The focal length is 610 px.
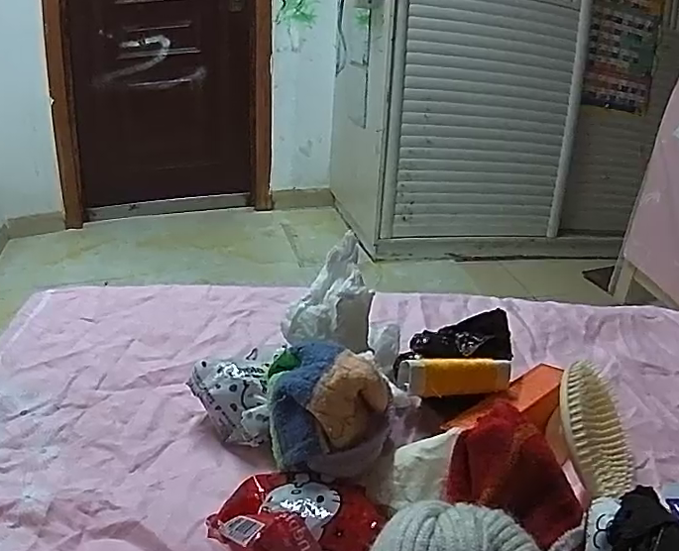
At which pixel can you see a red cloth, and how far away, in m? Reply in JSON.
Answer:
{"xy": [505, 468], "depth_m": 0.213}

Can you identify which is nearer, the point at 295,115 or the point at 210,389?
the point at 210,389

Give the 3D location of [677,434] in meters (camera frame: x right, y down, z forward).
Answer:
(0.198, 0.083, 0.307)

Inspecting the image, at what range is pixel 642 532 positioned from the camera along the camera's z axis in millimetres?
194

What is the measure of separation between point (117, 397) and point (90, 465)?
2.02 inches

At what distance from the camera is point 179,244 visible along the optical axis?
231.6 centimetres

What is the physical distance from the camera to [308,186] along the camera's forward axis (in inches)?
106.90

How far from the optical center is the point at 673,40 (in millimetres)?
2145

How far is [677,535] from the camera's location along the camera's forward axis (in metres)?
0.19

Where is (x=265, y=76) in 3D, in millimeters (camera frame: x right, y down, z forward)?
(-292, -828, 2410)

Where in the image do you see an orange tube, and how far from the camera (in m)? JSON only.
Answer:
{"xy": [456, 379], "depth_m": 0.282}

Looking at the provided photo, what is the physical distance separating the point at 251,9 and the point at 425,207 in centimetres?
108.1

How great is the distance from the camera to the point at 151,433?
28.2cm

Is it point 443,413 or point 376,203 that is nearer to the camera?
point 443,413

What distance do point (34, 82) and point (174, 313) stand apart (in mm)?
2265

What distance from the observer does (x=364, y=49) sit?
208.4cm

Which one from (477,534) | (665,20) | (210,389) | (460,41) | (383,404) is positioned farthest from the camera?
(665,20)

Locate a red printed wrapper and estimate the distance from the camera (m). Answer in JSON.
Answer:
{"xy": [295, 532], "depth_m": 0.203}

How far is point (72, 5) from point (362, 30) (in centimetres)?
114.1

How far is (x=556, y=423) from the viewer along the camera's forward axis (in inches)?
11.00
